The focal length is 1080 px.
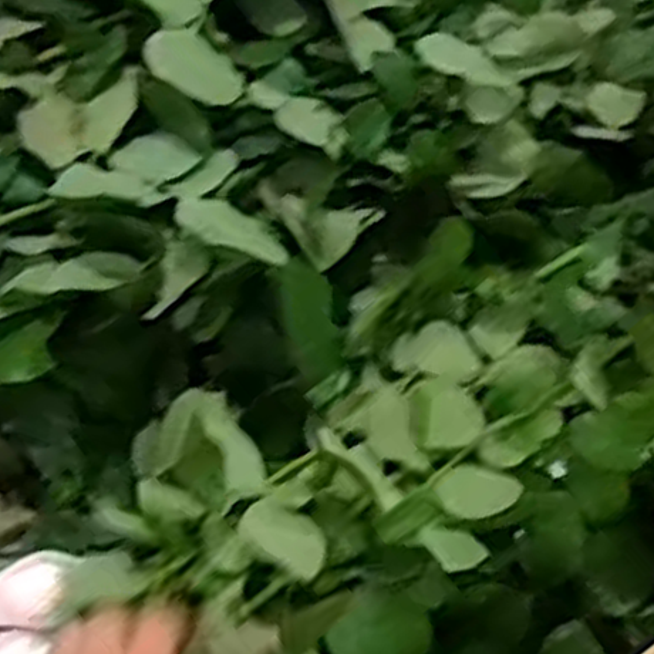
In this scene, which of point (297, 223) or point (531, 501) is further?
point (297, 223)

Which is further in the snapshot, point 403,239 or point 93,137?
point 403,239

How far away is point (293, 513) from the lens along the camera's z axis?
1.628 feet

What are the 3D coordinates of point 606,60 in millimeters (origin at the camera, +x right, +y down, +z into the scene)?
(167, -160, 671)

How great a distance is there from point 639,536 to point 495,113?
0.239 meters

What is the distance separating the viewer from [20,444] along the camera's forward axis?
589 mm

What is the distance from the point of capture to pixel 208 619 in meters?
0.464

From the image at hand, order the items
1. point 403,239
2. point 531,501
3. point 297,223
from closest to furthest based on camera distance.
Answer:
point 531,501 → point 297,223 → point 403,239

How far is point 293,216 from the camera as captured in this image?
0.580 metres

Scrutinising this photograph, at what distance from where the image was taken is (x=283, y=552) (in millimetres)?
458

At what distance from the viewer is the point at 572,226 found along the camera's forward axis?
2.098ft

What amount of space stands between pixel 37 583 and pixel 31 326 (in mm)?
124

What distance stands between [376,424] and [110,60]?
0.241 metres

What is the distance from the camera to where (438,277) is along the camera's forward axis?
1.831 feet

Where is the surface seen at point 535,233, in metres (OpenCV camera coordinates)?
(0.119, -0.053, 0.634)

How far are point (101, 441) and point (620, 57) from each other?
0.387 m

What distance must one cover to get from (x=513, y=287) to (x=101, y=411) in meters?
0.229

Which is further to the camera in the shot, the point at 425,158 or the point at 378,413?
the point at 425,158

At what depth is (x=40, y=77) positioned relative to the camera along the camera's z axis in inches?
22.74

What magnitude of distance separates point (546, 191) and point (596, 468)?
0.585 ft

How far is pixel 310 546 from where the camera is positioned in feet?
1.531

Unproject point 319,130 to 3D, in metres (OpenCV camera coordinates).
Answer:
(-0.005, -0.105, 0.581)

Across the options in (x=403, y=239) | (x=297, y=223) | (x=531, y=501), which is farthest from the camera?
(x=403, y=239)
